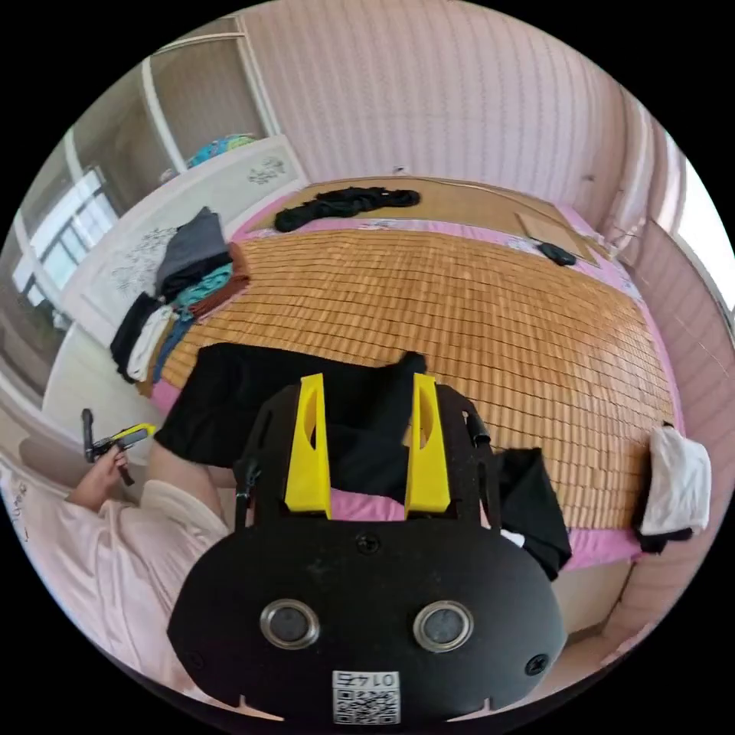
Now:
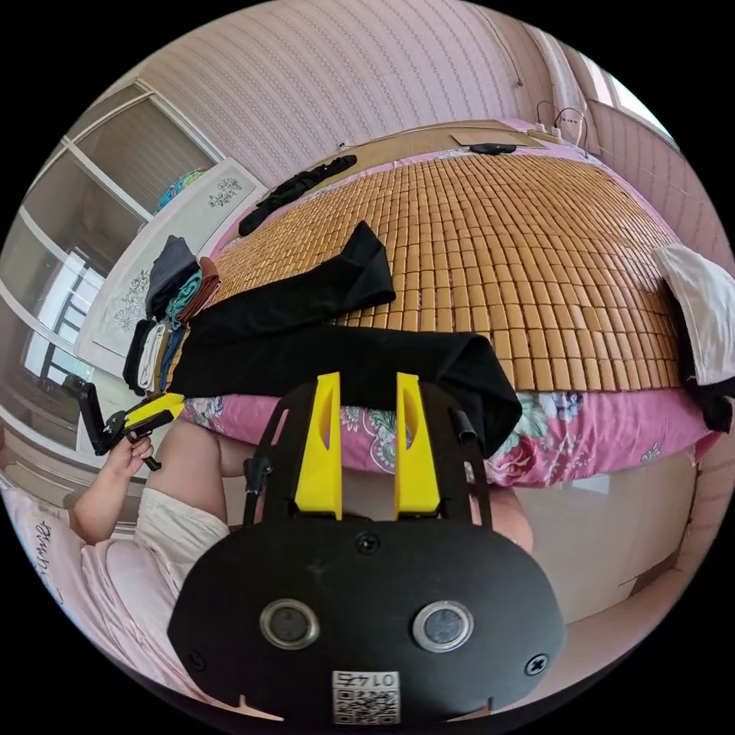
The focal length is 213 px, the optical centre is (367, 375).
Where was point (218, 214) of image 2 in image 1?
[253, 192]
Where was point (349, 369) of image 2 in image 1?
hidden
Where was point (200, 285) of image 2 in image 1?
[226, 282]
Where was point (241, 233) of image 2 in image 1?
[277, 227]
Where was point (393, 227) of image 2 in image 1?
[472, 329]
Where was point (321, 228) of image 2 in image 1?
[390, 283]
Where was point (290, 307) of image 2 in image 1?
[362, 382]
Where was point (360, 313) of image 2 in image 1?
hidden
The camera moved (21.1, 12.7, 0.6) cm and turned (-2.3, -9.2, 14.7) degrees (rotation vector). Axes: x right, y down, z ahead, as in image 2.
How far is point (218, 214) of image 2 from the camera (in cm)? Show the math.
In image 1: (253, 192)
Lens distortion: too large to triangulate
Depth by eye ≈ 104.6 cm
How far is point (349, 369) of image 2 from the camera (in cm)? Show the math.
In image 1: hidden, so can't triangulate
Depth by eye ≈ 27.8 cm
